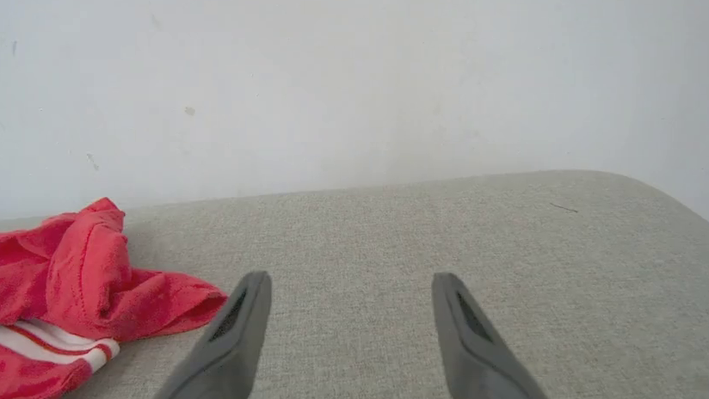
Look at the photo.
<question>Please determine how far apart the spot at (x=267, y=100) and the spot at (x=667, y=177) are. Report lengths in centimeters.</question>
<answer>50 centimetres</answer>
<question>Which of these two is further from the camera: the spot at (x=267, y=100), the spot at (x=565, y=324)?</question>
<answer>The spot at (x=267, y=100)</answer>
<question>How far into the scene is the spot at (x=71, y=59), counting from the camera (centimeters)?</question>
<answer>42 centimetres</answer>
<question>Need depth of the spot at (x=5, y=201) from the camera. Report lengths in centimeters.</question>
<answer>50 centimetres</answer>
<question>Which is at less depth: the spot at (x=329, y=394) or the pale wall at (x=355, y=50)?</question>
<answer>The spot at (x=329, y=394)</answer>
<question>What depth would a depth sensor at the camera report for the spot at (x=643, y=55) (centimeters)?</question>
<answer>46 centimetres</answer>
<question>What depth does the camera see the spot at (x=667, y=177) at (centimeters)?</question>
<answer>54 centimetres</answer>
